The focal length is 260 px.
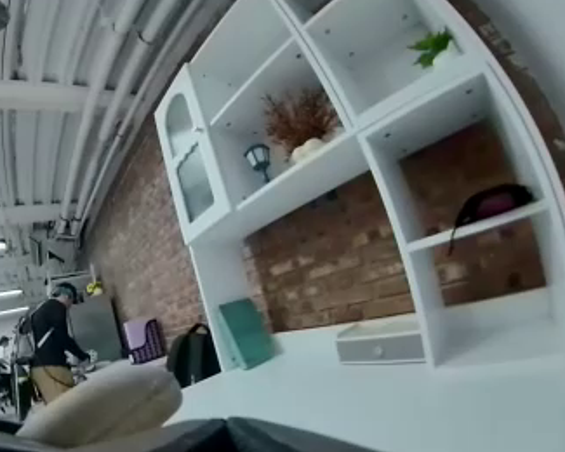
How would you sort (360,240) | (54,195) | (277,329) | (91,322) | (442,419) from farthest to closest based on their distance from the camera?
(54,195) → (91,322) → (277,329) → (360,240) → (442,419)

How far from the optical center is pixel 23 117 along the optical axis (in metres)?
1.535

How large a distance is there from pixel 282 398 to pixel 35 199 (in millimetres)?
3674

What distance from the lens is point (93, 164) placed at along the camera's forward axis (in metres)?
2.072

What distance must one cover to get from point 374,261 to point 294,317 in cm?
39.6

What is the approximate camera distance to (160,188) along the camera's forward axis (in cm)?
171.8

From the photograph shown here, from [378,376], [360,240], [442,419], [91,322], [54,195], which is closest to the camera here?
[442,419]

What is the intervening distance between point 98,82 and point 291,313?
1.906 meters

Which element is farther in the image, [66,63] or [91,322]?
[91,322]

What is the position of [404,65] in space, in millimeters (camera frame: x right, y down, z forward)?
(357, -466, 720)

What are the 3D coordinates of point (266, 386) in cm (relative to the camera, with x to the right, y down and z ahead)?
(-2.8, 42.2, 61.0)

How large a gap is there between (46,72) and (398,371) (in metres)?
2.596

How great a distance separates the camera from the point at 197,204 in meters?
0.915

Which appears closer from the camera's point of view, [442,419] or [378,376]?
[442,419]

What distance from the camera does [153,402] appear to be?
0.475 feet

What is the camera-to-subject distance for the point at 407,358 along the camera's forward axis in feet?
1.767

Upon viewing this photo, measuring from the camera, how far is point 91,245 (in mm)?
2959

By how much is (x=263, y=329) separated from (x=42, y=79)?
2334 millimetres

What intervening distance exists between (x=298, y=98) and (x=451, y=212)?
523 mm

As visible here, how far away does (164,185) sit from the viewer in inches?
66.60

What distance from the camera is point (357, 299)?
0.874 meters

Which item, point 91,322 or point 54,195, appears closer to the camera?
point 91,322

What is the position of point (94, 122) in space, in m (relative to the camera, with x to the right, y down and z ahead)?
(-1.546, -0.974, 1.895)
